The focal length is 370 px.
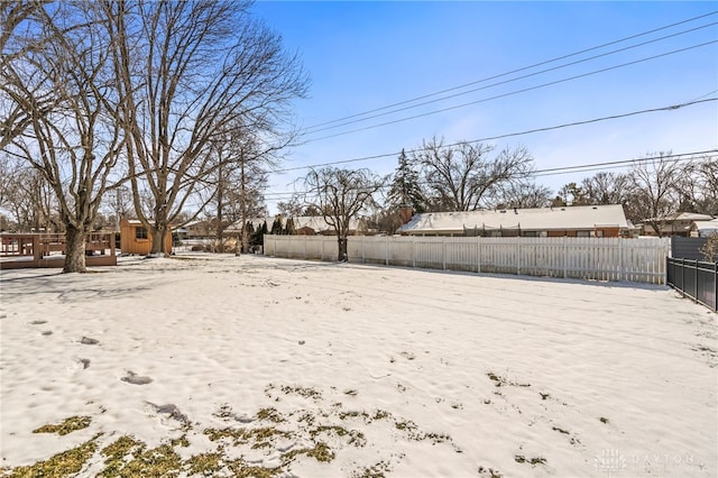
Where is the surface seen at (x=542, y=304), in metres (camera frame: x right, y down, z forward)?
(3.89, 1.39, 7.80)

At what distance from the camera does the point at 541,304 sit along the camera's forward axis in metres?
7.80

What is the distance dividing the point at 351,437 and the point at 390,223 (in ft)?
102

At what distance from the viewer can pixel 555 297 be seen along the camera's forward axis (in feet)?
28.4

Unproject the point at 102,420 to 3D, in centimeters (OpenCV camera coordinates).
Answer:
(-211, 149, 303)

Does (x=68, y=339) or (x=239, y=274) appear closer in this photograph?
(x=68, y=339)

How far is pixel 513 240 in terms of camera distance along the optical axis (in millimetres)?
13680

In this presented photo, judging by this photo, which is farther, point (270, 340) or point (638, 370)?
point (270, 340)

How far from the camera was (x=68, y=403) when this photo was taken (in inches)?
131

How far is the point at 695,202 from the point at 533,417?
162ft

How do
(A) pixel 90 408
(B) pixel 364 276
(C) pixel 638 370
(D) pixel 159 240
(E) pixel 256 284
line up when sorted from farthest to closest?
1. (D) pixel 159 240
2. (B) pixel 364 276
3. (E) pixel 256 284
4. (C) pixel 638 370
5. (A) pixel 90 408

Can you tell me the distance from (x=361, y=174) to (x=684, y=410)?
20.7 metres

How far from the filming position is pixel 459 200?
4206 centimetres

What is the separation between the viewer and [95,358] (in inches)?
173

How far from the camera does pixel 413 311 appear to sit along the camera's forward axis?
23.5 ft

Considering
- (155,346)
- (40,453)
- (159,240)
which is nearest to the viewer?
(40,453)

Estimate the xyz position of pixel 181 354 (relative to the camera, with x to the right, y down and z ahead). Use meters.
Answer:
(-2.20, 1.42, 4.55)

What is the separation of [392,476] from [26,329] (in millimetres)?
6125

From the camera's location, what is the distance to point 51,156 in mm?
11531

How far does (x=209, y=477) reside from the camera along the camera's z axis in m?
2.32

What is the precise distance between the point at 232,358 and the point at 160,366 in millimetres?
770

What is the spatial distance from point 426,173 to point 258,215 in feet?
63.5

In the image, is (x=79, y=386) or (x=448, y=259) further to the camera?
(x=448, y=259)
